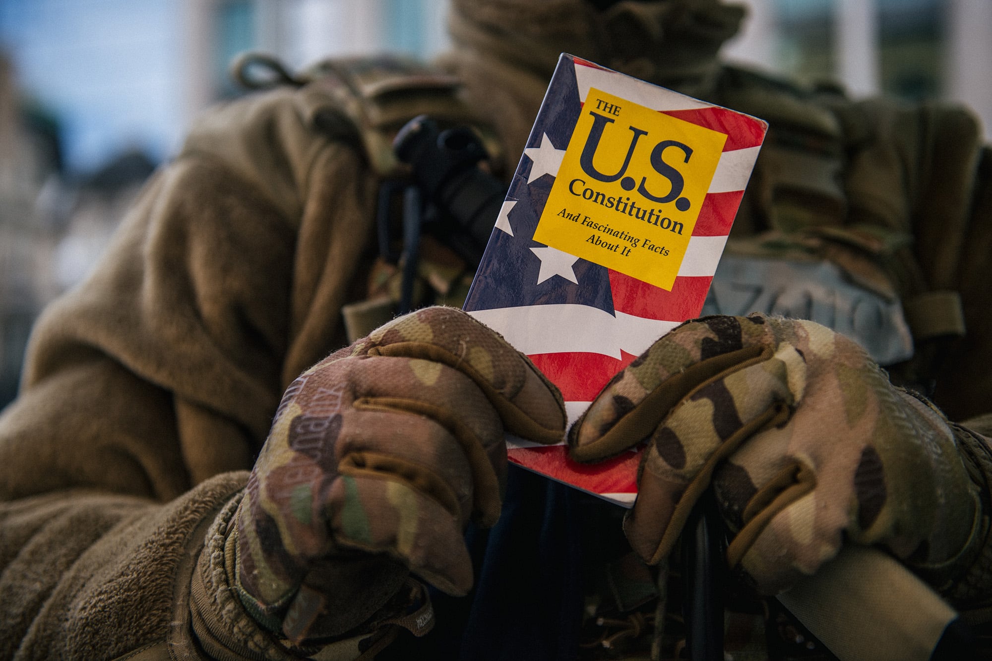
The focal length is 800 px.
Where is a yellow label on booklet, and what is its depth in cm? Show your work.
Location: (629, 188)
Endpoints: (597, 263), (662, 114)
Size in the image = sqrt((662 - 597)^2 + (263 - 114)^2) = 163 px
Real size ≈ 7.2 cm
Depth = focal length * real size / size in the image = 800 * 7.2 / 163 = 35.3 cm
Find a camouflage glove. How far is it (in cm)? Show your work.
Location: (385, 468)
Endpoints: (251, 611), (504, 340)
Size in the image = sqrt((504 - 251)^2 + (611 - 340)^2) = 371 px
Real size ≈ 14.1 cm
Depth = focal length * real size / size in the image = 800 * 14.1 / 371 = 30.4 cm
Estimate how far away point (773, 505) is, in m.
0.30
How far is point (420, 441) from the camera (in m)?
0.29
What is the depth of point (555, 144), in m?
0.36
